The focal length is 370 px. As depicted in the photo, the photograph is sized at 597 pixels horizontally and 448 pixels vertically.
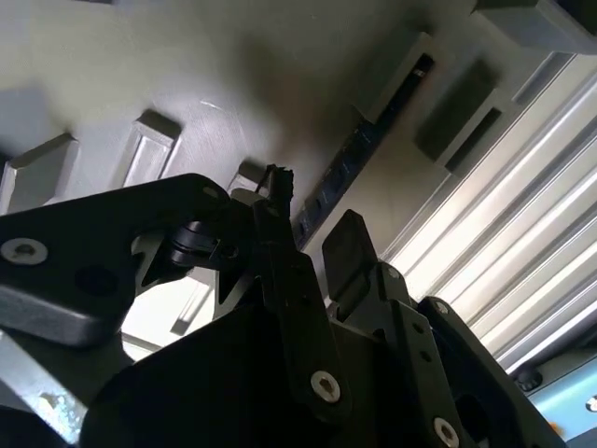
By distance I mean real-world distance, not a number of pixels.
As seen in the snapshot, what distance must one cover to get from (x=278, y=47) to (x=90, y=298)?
0.401 feet

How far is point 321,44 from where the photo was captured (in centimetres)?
14.8

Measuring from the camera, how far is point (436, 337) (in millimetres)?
102

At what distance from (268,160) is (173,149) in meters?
0.04

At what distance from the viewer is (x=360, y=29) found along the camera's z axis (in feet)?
0.48

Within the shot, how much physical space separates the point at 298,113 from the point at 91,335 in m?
0.12

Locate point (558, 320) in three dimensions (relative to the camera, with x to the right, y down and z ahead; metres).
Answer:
(0.172, 0.064, 0.240)

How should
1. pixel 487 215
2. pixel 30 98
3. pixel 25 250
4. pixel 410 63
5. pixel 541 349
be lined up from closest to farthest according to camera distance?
pixel 25 250 → pixel 410 63 → pixel 30 98 → pixel 487 215 → pixel 541 349

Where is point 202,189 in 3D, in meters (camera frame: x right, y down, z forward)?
(-0.027, -0.010, 0.105)

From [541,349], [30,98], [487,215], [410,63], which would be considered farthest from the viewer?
[541,349]

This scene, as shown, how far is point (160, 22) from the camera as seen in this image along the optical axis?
14.2cm

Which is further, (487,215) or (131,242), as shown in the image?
(487,215)

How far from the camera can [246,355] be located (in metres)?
0.07

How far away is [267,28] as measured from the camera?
0.473 ft

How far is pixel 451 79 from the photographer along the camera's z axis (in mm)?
157

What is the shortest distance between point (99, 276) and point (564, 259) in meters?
0.24

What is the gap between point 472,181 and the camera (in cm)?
18.9

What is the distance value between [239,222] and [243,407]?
53mm

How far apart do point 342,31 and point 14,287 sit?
5.45 inches

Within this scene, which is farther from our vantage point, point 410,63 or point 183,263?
point 410,63

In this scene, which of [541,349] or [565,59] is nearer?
[565,59]

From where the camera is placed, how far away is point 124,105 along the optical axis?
0.16 m

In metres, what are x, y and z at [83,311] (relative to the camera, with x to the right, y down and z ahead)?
(-0.036, 0.015, 0.061)
